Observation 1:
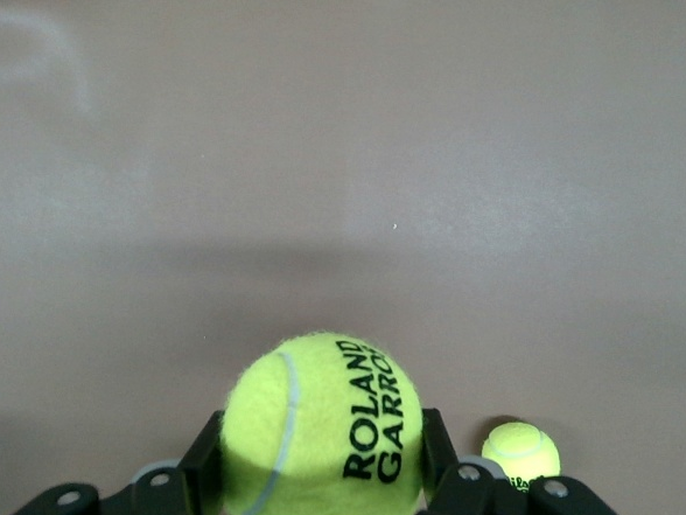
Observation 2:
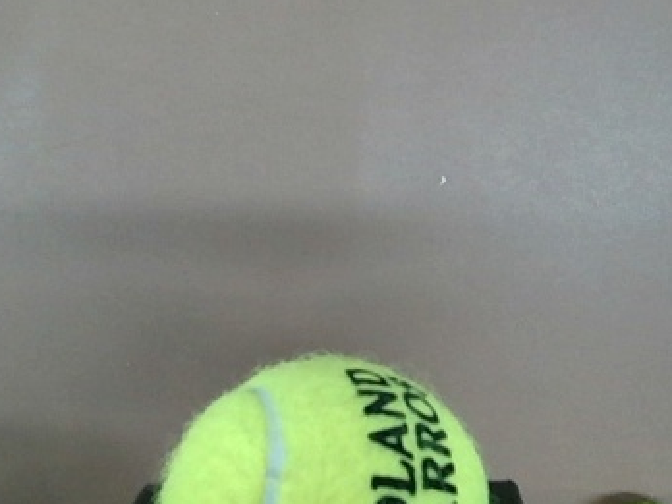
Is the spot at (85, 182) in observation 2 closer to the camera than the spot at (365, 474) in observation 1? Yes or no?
no
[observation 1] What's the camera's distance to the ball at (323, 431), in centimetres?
11.6
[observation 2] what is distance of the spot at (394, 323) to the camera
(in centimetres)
45.4
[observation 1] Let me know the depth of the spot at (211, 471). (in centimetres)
12.7
